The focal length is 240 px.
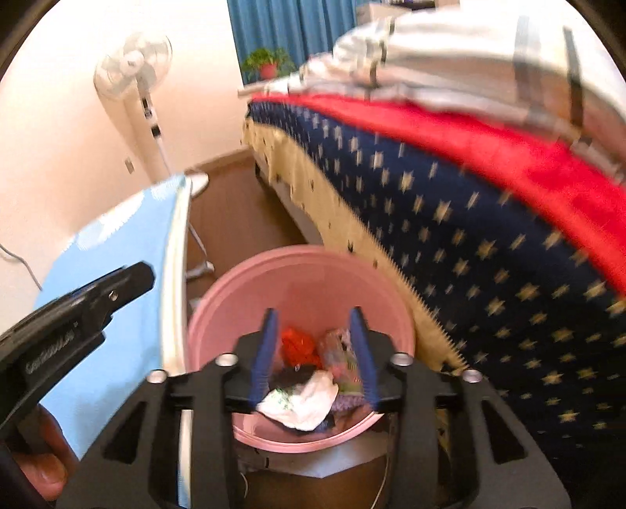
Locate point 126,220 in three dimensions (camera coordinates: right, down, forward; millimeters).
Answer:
(-434, -85, 431)

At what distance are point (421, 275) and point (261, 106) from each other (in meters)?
0.695

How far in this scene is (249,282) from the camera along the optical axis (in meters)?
0.320

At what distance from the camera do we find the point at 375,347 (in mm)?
88

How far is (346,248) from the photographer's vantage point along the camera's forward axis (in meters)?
0.333

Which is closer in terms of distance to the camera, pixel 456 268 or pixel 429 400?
pixel 429 400

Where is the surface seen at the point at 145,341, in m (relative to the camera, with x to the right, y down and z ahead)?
(-0.174, 0.087, 0.195)

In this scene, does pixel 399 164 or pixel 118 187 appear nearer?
pixel 399 164

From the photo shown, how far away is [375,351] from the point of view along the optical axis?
0.283 feet

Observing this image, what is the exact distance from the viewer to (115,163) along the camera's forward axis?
833 mm

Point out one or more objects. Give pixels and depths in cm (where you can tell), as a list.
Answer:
- starred navy cover (470, 235): 13.3 cm
- light blue cloth (124, 346): 19.5 cm
- crumpled white paper (308, 403): 32.9 cm
- colourful wrapper (344, 360): 37.4 cm
- orange wad (299, 347): 40.1 cm
- white standing fan (135, 70)

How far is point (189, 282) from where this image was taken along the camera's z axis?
769mm

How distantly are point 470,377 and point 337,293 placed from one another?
0.278m

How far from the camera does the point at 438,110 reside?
0.206m

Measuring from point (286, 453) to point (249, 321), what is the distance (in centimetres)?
21.0

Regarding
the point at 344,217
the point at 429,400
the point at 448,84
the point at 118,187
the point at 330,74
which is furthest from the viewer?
the point at 118,187

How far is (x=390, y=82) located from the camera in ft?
0.860

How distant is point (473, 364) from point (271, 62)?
1.937 m
